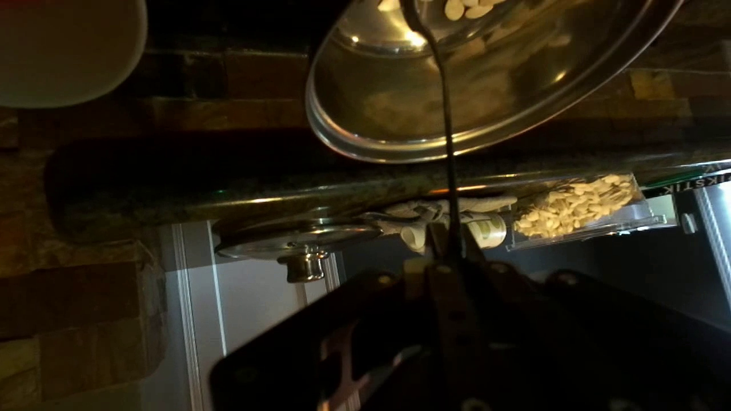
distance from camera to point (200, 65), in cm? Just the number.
40.0

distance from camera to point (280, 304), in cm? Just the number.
199.2

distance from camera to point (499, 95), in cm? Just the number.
30.8

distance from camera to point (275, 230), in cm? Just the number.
39.6

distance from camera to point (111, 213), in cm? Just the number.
30.2

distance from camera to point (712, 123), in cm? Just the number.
70.7

